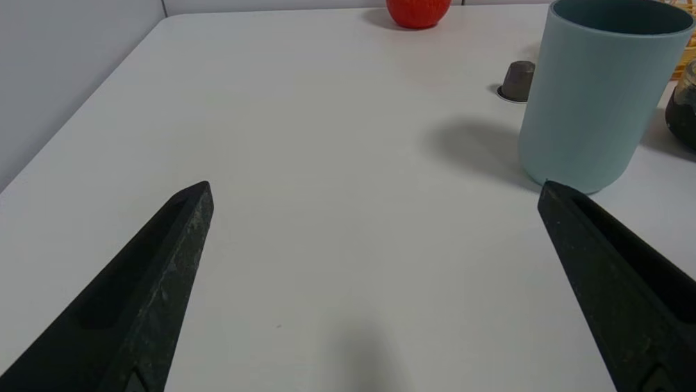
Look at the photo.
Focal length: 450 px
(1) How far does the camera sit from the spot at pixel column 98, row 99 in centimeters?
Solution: 41.0cm.
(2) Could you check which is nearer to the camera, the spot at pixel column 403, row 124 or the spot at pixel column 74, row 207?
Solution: The spot at pixel column 74, row 207.
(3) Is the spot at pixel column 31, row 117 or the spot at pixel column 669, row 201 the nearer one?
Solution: The spot at pixel column 669, row 201.
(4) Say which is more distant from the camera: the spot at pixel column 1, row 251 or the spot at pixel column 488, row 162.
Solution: The spot at pixel column 488, row 162.
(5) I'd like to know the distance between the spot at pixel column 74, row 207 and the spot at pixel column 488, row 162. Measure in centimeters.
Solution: 28.1cm.
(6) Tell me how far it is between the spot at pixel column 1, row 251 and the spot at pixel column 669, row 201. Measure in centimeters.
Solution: 40.6cm.
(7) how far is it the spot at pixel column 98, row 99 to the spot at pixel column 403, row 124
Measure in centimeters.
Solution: 28.2cm.
